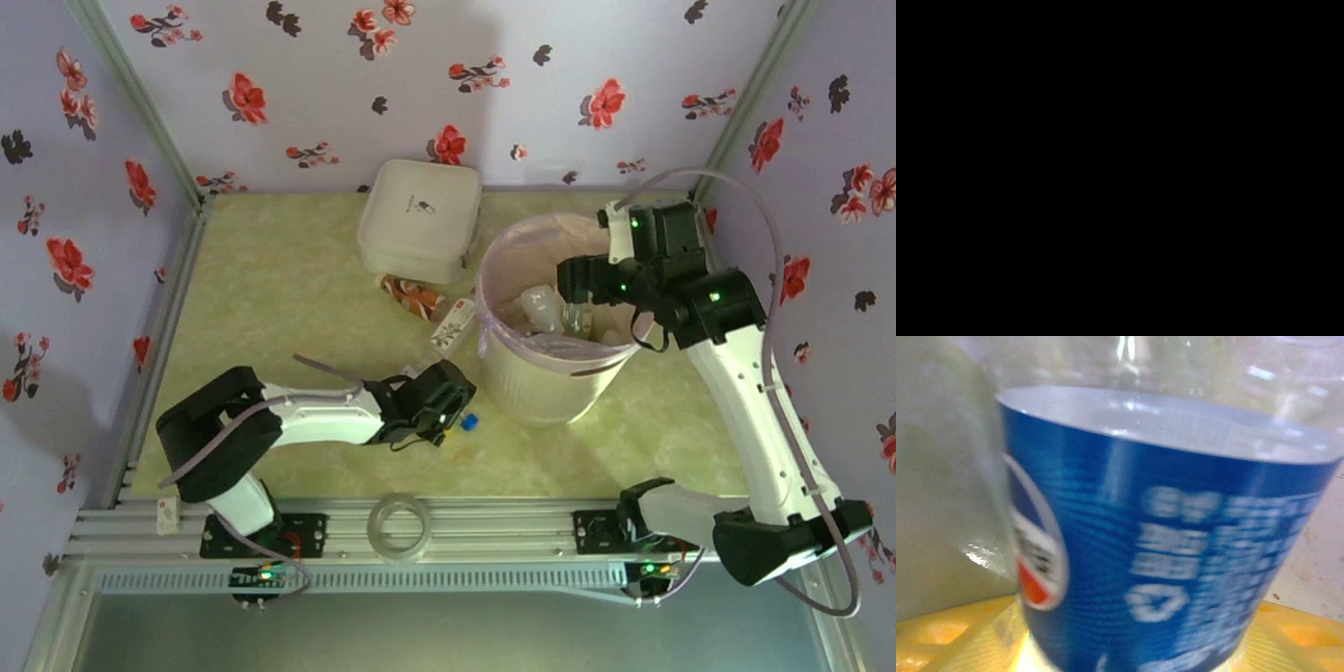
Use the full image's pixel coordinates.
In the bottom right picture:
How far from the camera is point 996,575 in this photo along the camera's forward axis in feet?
0.26

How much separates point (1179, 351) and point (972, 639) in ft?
0.32

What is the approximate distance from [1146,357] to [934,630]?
0.304ft

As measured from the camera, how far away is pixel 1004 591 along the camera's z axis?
8.2cm

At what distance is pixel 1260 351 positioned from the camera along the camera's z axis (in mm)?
109

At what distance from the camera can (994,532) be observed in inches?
2.88

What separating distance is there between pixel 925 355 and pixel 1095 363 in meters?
0.04

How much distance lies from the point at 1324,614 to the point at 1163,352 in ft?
0.36

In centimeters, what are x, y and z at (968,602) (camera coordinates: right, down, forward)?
(-4.3, 2.8, 7.7)

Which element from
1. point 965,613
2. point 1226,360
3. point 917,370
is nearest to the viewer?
point 917,370

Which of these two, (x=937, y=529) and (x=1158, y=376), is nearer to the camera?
(x=937, y=529)

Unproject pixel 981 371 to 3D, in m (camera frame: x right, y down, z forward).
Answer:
(-0.030, -0.029, 0.059)

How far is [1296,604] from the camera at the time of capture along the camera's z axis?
108mm

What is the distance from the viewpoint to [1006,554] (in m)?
0.08

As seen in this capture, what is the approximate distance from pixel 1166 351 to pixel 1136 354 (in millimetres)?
12

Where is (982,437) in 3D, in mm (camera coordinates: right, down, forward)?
(-32, -15, 63)

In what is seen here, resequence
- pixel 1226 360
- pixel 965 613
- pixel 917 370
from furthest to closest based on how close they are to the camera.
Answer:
pixel 1226 360 > pixel 965 613 > pixel 917 370

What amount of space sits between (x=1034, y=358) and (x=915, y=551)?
0.05 metres

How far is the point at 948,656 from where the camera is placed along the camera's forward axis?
58mm

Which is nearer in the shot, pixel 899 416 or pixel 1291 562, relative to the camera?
pixel 899 416

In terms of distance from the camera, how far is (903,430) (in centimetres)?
5.4

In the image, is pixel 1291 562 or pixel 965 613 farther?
pixel 1291 562

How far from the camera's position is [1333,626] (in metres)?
0.07
